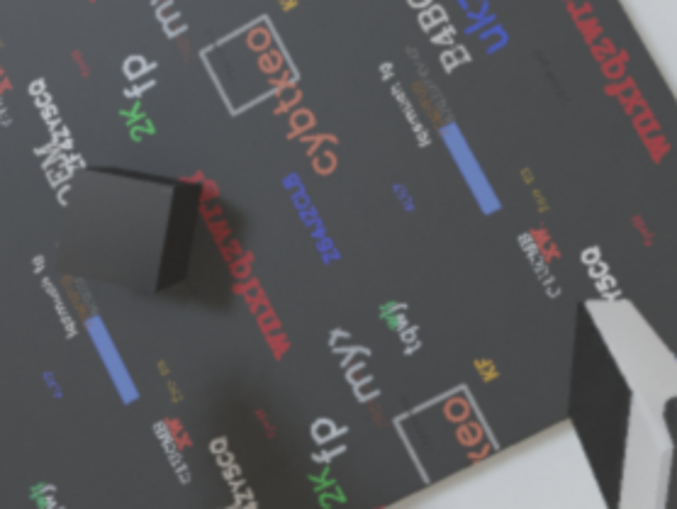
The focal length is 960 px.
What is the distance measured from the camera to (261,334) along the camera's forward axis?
0.216 meters

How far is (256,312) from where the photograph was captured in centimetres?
21.5

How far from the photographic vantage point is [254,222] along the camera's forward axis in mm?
213

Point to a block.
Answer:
[127,227]

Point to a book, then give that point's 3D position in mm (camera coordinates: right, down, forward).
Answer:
(329, 135), at (-2, -26, 209)

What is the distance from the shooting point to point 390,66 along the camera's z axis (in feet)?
0.676

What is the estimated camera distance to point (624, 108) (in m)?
0.201
